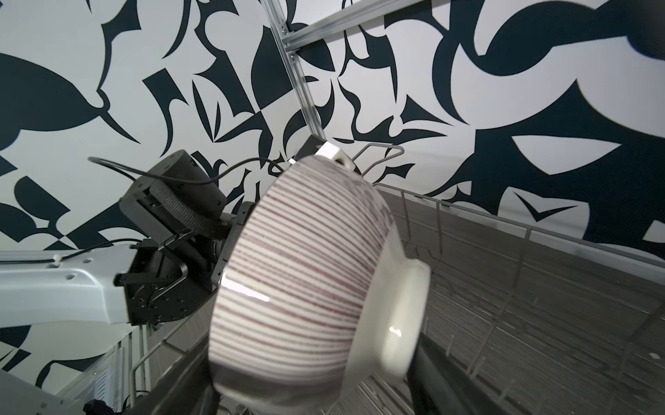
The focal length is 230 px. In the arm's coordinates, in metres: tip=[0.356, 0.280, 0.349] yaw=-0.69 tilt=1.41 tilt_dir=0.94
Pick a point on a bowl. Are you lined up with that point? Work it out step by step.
Bowl: pixel (306, 269)
Going straight down, the gripper lands: below the image
Error right in the image ≈ 0.011 m
Error up in the image ≈ 0.000 m
Image right, in the arm's axes = (cos(yaw), sin(yaw)) = (cos(-0.69), sin(-0.69)) = (0.771, -0.637)
Image up, in the arm's axes = (-sin(yaw), cos(yaw)) = (0.637, 0.771)
Move = error right × image right + error up × image up = 0.011 × (0.771, -0.637) + 0.000 × (0.637, 0.771) = (0.008, -0.007) m
Goal = tip + move = (0.356, 0.280) + (0.008, -0.007) = (0.364, 0.273) m
Distance to move = √(0.008² + (-0.007)²) = 0.011 m
Lined up (within 0.02 m)? 0.011 < 0.02, so yes
